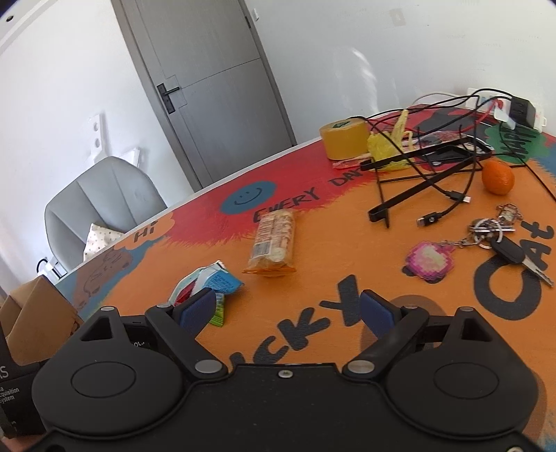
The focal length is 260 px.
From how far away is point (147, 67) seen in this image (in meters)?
1.30

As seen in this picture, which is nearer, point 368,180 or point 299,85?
point 368,180

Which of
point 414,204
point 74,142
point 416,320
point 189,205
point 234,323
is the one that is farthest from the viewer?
point 74,142

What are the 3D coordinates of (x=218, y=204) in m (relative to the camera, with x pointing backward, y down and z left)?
(-0.411, -0.039, 0.110)

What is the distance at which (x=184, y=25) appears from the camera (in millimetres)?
1238

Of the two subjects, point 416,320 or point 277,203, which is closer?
point 416,320

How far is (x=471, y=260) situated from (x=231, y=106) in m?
1.79

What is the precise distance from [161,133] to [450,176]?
176.1 centimetres

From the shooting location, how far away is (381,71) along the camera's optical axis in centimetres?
68.8

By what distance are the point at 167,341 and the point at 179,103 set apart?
181.7cm

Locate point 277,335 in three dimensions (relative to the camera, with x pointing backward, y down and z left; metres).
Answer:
(-0.189, 0.081, 0.006)

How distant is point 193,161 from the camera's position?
1.73 metres

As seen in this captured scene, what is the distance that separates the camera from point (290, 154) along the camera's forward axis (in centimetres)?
48.9

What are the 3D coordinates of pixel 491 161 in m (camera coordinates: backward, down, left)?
(-0.213, -0.074, -0.227)

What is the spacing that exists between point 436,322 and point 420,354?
3.1 cm

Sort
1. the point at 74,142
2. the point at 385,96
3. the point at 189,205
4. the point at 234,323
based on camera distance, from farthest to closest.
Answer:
the point at 74,142, the point at 385,96, the point at 189,205, the point at 234,323

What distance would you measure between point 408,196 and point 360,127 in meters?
0.16

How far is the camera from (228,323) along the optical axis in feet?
0.70

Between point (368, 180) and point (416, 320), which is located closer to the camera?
point (416, 320)

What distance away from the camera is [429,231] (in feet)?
0.72

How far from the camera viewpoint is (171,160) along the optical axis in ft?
5.47

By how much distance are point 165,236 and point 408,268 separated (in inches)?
13.79

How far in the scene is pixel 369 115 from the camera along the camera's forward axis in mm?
896
